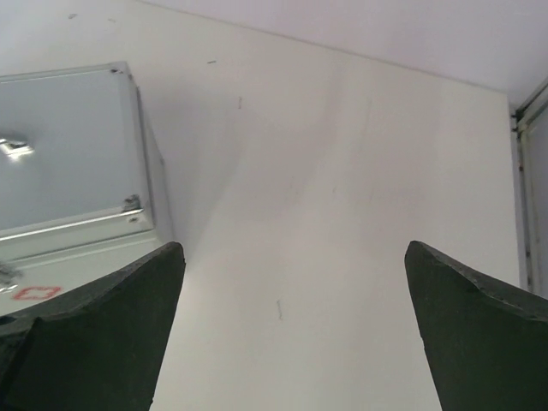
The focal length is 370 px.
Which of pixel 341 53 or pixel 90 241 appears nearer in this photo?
pixel 90 241

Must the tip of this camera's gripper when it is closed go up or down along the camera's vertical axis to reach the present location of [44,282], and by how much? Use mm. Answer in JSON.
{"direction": "down", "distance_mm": 46}

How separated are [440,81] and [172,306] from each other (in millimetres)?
589

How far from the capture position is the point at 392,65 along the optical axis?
0.587 m

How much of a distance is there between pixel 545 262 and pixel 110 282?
54.7 centimetres

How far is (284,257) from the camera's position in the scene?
42.8cm

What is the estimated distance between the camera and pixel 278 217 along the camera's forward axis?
451 mm

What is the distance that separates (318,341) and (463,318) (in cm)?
31.4

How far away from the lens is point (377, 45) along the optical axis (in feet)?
1.883

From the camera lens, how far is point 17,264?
0.907 feet

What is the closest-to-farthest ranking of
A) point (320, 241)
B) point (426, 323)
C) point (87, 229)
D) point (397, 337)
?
point (426, 323) → point (87, 229) → point (397, 337) → point (320, 241)

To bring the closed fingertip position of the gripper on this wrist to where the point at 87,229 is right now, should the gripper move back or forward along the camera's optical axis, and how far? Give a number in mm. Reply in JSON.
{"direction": "forward", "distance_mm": 119}

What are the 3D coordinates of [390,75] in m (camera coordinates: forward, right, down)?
(0.576, 0.188, -0.208)

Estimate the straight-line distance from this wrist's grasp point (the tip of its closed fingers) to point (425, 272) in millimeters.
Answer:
51

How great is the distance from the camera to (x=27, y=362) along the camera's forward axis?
65 mm

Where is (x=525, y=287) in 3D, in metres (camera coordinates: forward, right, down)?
(0.435, 0.314, 0.102)

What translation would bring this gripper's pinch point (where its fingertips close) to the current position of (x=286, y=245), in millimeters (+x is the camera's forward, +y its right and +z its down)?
(286, 7, 30)

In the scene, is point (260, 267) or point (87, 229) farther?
point (260, 267)

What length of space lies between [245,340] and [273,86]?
358 mm

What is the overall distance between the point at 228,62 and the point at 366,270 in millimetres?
369

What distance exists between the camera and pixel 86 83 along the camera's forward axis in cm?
32.1

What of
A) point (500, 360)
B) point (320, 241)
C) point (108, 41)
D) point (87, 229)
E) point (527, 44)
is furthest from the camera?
point (108, 41)

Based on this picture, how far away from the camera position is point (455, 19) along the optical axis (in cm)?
50.2

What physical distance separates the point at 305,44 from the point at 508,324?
0.596 meters

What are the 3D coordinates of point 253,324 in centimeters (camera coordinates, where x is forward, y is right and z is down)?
(39.1, -2.1, 12.6)

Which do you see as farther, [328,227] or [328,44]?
[328,44]

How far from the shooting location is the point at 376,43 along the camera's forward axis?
570 millimetres
